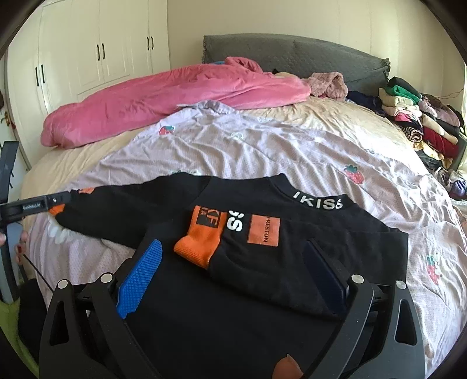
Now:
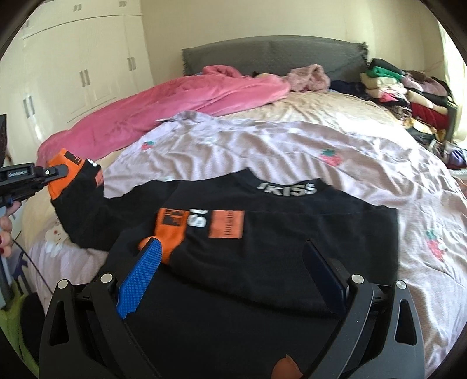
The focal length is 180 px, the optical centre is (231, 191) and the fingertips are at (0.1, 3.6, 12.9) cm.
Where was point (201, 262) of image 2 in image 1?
[242, 268]
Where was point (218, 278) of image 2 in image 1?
[258, 285]
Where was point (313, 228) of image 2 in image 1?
[341, 242]
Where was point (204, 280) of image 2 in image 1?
[244, 286]
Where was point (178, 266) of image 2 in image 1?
[218, 271]
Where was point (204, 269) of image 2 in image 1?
[245, 275]
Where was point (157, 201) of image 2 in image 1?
[187, 196]
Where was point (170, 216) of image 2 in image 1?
[206, 216]
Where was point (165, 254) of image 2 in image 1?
[204, 258]
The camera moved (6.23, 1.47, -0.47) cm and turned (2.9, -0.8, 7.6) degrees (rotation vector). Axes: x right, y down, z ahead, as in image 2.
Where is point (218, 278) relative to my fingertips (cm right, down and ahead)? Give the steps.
Match in image 1: (258, 285)
Lens distortion: too large to triangulate
Estimated depth ≈ 17.2 cm
Right of the camera ≈ -1.4 cm
Down from the camera ≈ 9.1 cm
Offset = (right, down, depth) − fingertips = (-1.4, 9.1, 17.2) − (0.1, 3.6, 12.9) = (-1.5, 5.5, 4.3) cm
Is that point where the fingertips would close? no
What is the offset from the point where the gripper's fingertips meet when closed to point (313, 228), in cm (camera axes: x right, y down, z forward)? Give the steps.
Match in image 1: (341, 242)
Lens distortion: too large to triangulate
Estimated depth ≈ 21.4 cm
Right of the camera ≈ 10.7 cm
Down from the camera ≈ 4.8 cm
Offset = (right, down, depth) − fingertips = (10.7, 4.8, 21.4) − (0.1, 3.6, 12.9) = (10.6, 1.2, 8.5) cm
Is that point where the fingertips would close? no
